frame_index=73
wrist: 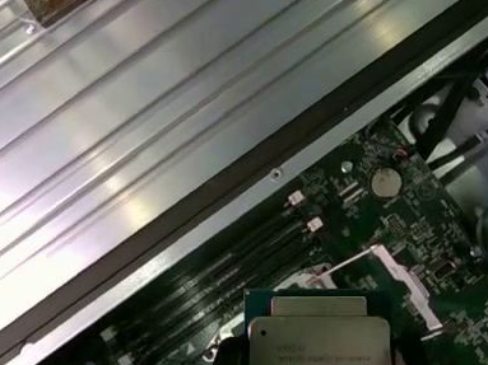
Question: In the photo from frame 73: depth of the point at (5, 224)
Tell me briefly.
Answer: Looks like 39.5 centimetres.

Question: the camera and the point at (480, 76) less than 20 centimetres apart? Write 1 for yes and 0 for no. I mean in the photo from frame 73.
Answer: 0

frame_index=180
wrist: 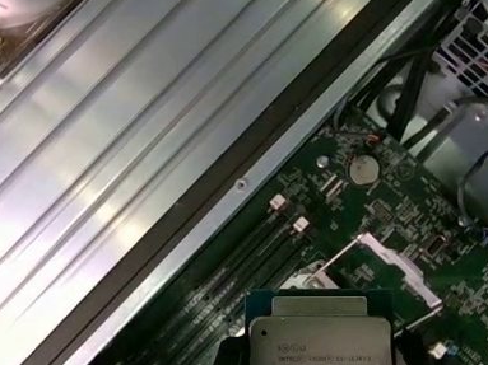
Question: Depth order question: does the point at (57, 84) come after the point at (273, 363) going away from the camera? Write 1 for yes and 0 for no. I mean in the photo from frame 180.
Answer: 1

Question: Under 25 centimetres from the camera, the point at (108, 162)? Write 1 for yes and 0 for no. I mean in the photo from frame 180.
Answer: 0

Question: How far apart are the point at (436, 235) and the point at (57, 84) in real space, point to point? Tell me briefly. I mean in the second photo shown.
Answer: 29.5 centimetres

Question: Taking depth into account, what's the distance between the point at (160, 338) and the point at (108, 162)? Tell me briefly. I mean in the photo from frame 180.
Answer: It's about 13.3 centimetres.

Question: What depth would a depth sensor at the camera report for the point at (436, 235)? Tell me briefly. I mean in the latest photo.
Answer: That's 32.4 centimetres.

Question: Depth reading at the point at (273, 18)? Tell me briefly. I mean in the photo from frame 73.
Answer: 37.3 centimetres.

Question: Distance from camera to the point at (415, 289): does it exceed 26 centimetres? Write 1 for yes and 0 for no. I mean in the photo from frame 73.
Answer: 1

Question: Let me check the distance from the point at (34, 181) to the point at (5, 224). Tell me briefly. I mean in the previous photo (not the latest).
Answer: ~3.9 centimetres

